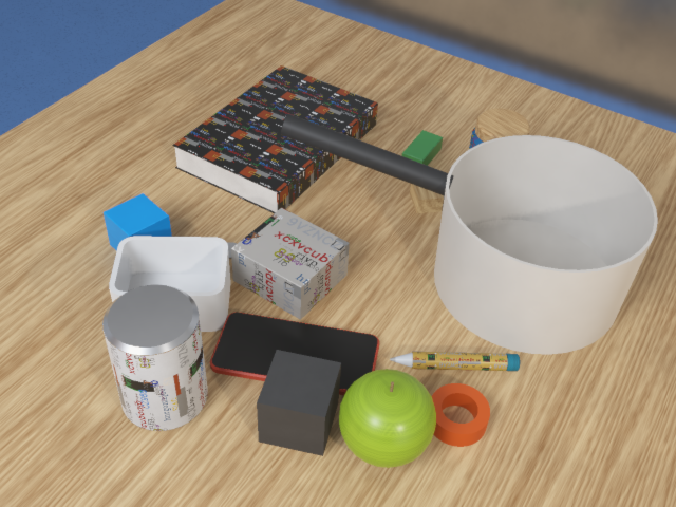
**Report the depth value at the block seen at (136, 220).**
~81.5 centimetres

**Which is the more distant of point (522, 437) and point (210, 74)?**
Point (210, 74)

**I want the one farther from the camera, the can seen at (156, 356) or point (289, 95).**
Point (289, 95)

